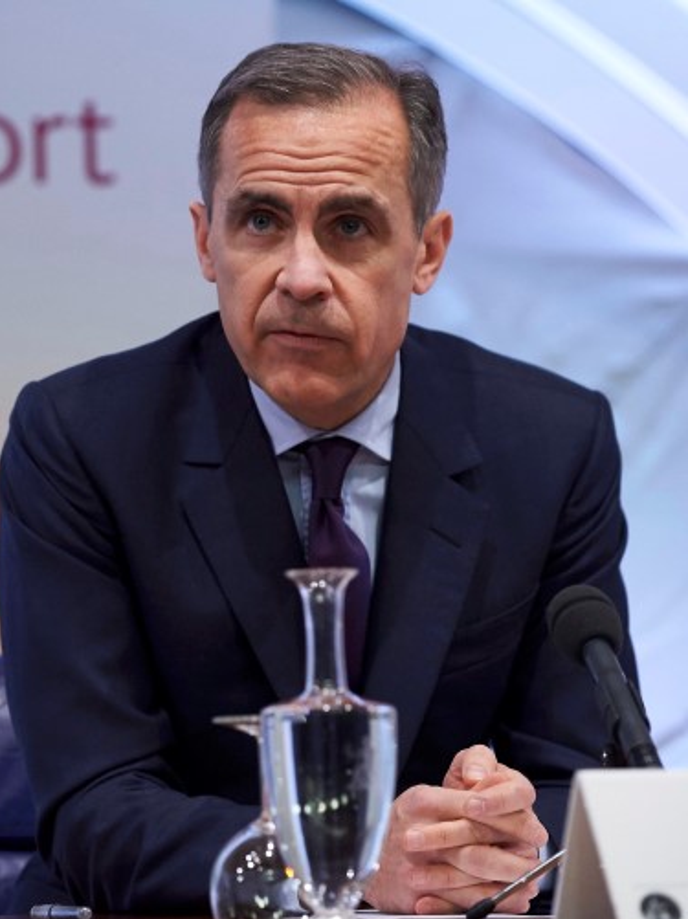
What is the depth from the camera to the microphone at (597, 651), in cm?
510.9
